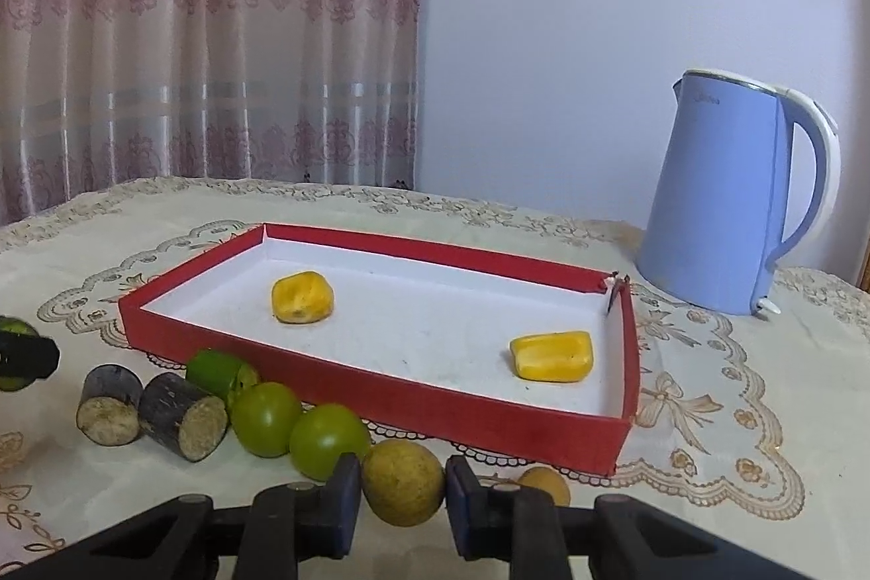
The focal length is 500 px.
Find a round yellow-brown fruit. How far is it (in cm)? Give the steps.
Pixel: (404, 479)
Edge pixels: (403, 439), (403, 526)
Apparent size = 526 - 439 = 87 px
True size ≈ 2.5 cm
Depth = focal length · true size / apparent size = 500 · 2.5 / 87 = 14.4 cm
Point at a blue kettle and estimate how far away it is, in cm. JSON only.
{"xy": [713, 245], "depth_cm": 39.6}
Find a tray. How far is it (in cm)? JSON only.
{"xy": [411, 350], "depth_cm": 31.7}
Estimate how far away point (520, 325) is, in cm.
35.2
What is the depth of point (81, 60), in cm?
74.4
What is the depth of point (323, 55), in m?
1.142
